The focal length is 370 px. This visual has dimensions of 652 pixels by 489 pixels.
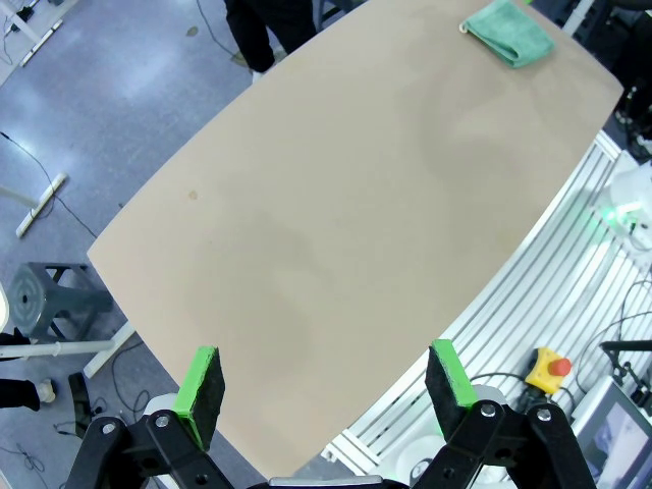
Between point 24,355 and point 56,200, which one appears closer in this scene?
point 24,355

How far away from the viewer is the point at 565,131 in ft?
2.09

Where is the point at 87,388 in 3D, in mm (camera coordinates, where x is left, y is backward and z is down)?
(1203, -1504, 698)

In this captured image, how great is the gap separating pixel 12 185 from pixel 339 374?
2.48 m

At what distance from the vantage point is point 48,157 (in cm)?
178.2

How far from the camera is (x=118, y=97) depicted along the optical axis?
1799mm

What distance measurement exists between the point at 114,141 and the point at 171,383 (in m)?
1.31

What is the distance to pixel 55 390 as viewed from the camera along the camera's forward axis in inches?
59.84

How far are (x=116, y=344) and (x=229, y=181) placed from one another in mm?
1258

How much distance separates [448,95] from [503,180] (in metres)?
0.20

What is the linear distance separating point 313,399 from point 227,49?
74.08 inches

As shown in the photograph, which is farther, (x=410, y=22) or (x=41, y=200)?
(x=41, y=200)

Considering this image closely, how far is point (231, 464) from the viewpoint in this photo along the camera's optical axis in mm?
1411

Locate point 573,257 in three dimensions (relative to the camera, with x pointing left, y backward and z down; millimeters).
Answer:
(-575, -725, 16)

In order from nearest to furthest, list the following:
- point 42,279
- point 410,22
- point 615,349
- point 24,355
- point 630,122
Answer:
point 615,349, point 410,22, point 24,355, point 42,279, point 630,122

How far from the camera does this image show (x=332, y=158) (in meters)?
0.66

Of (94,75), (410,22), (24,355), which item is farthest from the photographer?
(94,75)

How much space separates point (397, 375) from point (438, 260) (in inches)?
8.13

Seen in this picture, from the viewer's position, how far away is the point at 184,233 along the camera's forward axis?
660mm

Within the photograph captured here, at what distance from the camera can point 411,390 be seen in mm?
709

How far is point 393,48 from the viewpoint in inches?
27.60

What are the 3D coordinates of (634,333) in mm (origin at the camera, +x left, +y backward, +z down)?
(-772, -674, 208)
